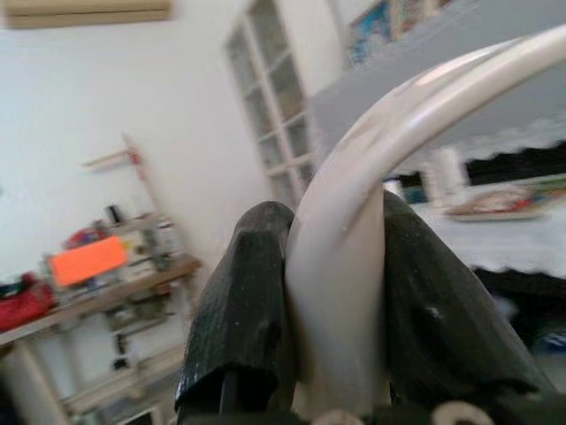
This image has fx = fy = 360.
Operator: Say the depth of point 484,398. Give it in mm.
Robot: 70
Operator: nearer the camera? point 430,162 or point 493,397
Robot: point 493,397
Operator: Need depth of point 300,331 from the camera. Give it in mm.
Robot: 68
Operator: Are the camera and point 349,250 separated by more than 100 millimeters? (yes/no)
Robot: No.
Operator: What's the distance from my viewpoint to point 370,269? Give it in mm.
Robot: 62
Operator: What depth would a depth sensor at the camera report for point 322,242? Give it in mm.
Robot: 61
